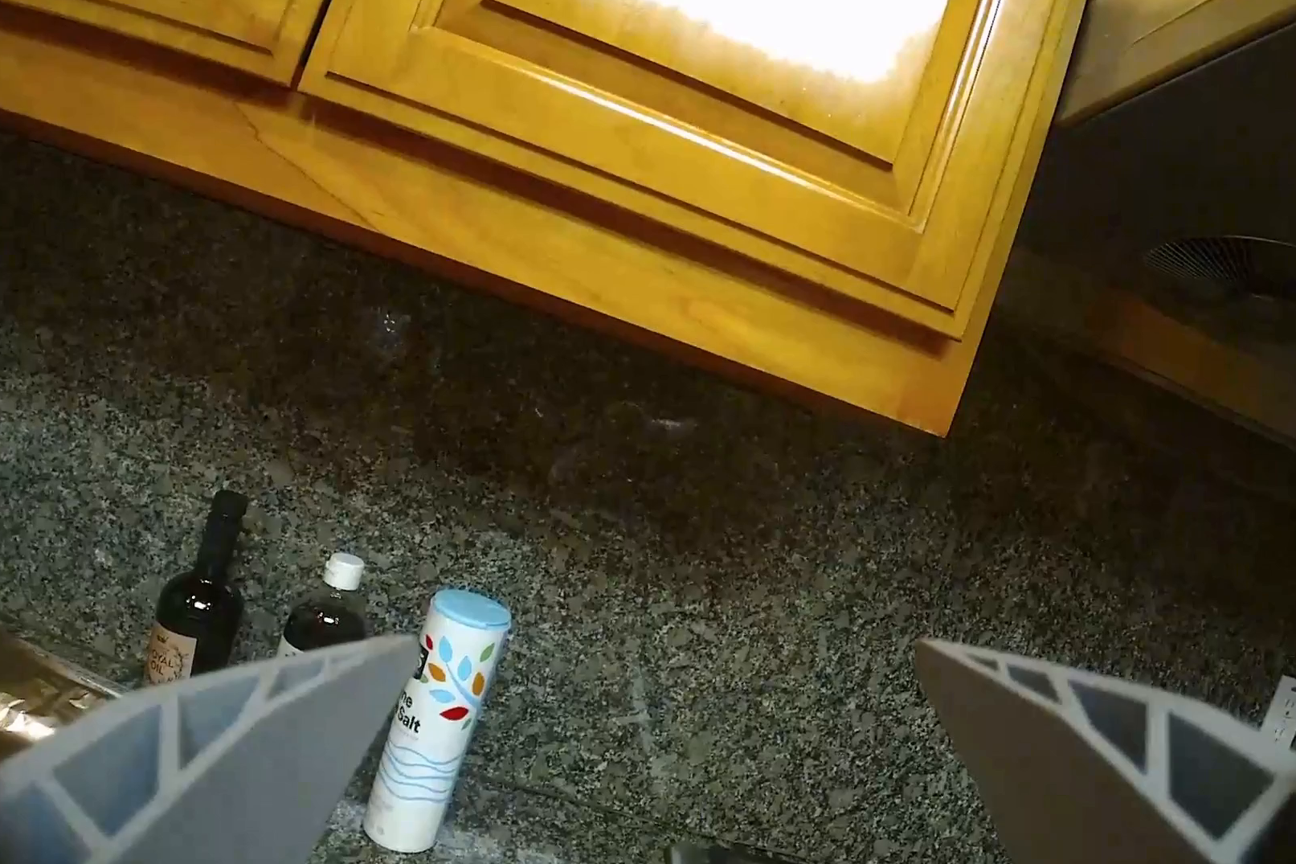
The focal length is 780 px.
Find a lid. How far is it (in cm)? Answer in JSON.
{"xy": [467, 609], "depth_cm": 62.2}
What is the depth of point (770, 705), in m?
0.80
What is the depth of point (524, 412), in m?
0.73
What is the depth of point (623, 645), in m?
0.77
